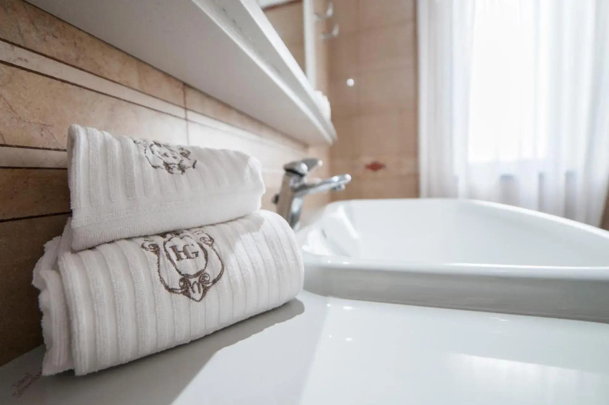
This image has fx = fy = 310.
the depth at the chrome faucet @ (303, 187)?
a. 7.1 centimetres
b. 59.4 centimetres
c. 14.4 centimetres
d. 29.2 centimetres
b
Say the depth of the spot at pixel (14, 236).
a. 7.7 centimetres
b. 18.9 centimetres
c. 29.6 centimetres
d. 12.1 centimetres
c
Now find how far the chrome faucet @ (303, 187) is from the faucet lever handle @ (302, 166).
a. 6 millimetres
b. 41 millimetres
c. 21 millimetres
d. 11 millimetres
b
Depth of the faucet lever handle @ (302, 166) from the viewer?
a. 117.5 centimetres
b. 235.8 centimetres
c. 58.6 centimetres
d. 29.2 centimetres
c
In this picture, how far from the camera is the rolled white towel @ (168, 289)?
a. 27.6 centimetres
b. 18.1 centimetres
a
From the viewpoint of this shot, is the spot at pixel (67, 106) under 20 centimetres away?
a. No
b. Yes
a
